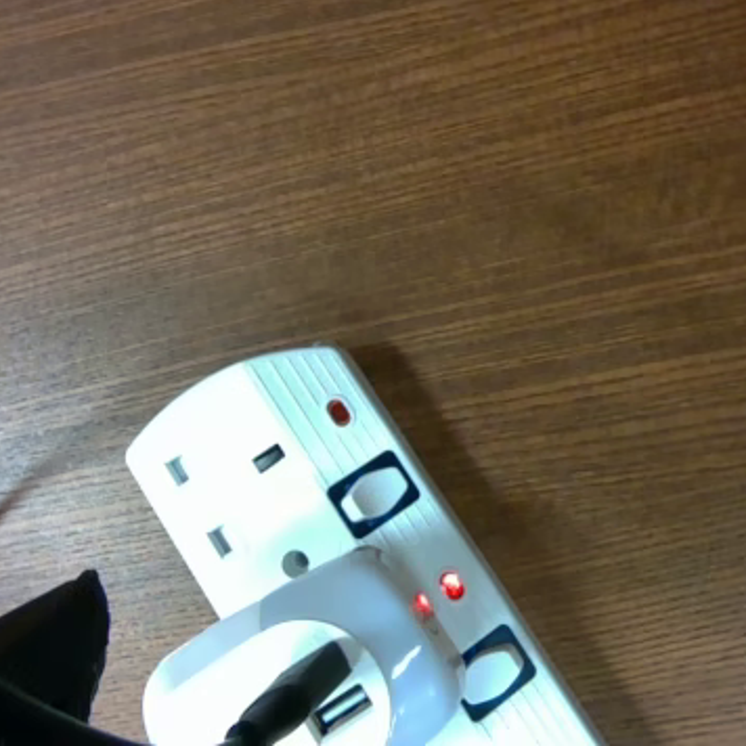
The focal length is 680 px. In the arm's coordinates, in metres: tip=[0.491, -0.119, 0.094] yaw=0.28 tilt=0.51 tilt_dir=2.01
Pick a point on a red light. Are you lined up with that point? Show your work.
Red light: at (453, 587)
Where the gripper would land: (464, 522)
Gap right in the picture ≈ -0.002 m
Gap up in the picture ≈ -0.016 m
Picture right, in the arm's axes = (cos(yaw), sin(yaw)) = (cos(0.28), sin(0.28)) = (0.961, 0.276)
Picture up, in the arm's axes = (-sin(yaw), cos(yaw)) = (-0.276, 0.961)
Move = gap right * picture right + gap up * picture up = -0.002 * (0.961, 0.276) + (-0.016) * (-0.276, 0.961) = (0.002, -0.016) m
New position = tip + move = (0.491, -0.119) + (0.002, -0.016) = (0.493, -0.135) m
Length of the move = sqrt(0.002^2 + (-0.016)^2) = 0.016 m
Lined up (within 0.02 m)? 0.016 < 0.02, so yes
